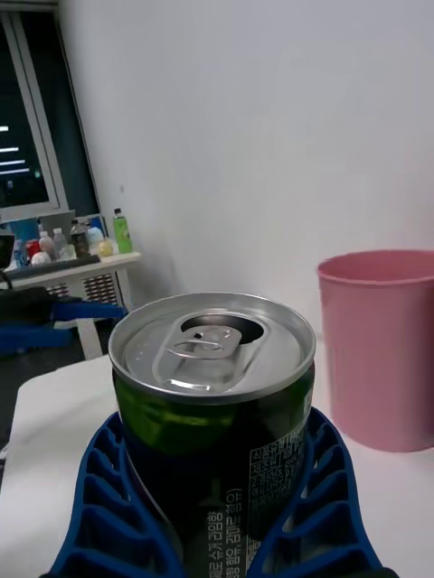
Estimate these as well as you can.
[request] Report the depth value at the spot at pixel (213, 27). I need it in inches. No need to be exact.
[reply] 33 inches.
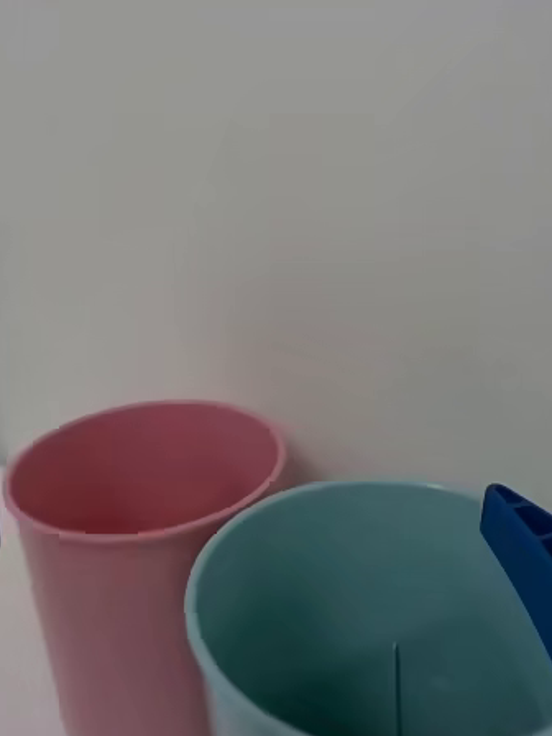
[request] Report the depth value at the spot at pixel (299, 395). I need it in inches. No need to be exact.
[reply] 17 inches.
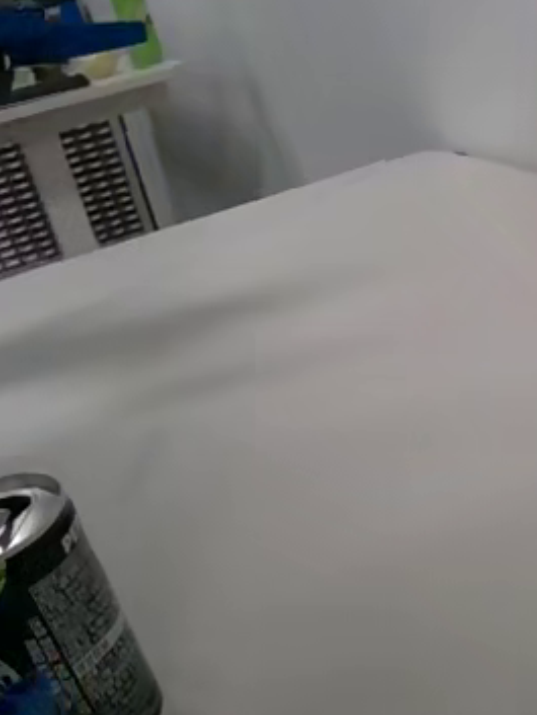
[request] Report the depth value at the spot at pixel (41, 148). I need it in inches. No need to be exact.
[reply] 68 inches.
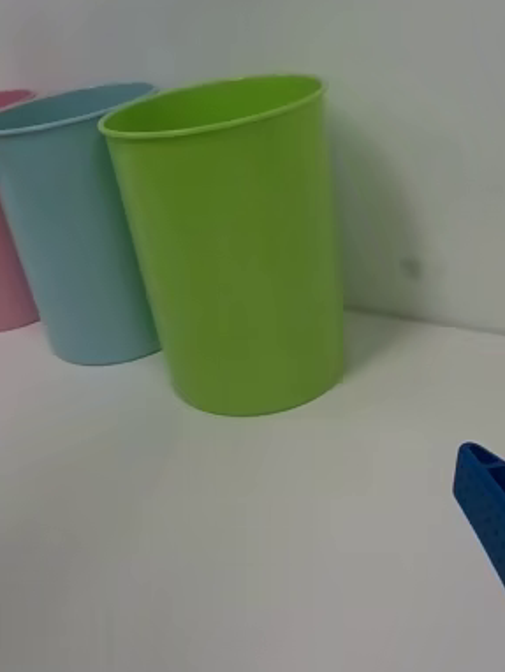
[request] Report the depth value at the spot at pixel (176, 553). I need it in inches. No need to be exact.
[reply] 17 inches.
